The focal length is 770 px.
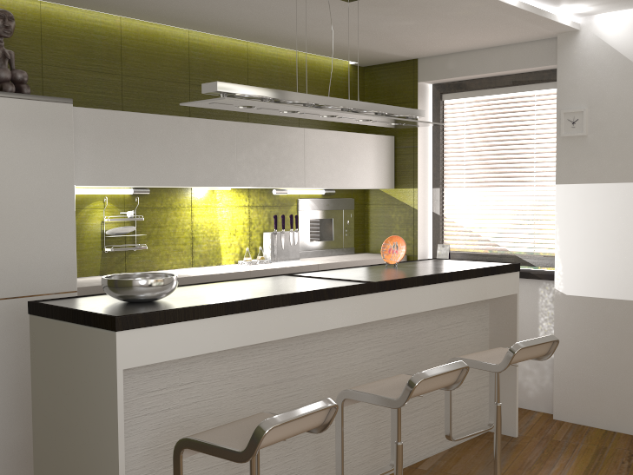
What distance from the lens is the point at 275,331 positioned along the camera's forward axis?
11.0 feet

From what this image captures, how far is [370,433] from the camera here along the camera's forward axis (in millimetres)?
4183

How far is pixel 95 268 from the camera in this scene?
4.75 metres

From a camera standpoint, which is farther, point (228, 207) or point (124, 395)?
point (228, 207)

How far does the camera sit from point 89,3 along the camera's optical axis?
4410mm

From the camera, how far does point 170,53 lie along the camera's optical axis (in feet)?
16.7

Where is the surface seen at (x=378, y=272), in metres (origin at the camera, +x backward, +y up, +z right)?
(-4.41, -0.20, 0.35)

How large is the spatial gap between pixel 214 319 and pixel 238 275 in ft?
6.14

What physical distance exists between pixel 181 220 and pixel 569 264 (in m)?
2.66

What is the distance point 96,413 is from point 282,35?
3.18 metres

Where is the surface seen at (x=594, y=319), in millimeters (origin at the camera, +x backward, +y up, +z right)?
(-5112, -548, 1865)

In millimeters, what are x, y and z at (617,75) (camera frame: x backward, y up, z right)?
(-4940, 1046, 1952)

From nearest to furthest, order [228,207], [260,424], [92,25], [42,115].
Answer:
[260,424] < [42,115] < [92,25] < [228,207]

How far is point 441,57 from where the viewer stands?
19.7 ft

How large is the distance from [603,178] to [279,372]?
269 cm

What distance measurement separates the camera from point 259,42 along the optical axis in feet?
18.0

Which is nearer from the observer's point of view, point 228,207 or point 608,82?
point 608,82

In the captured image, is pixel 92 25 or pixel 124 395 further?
pixel 92 25

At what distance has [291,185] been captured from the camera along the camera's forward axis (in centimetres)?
548

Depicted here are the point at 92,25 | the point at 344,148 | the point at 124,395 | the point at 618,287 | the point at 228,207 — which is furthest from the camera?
the point at 344,148

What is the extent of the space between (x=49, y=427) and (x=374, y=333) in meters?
1.76

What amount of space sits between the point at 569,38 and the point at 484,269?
1779 mm

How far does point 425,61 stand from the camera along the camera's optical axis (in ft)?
20.0
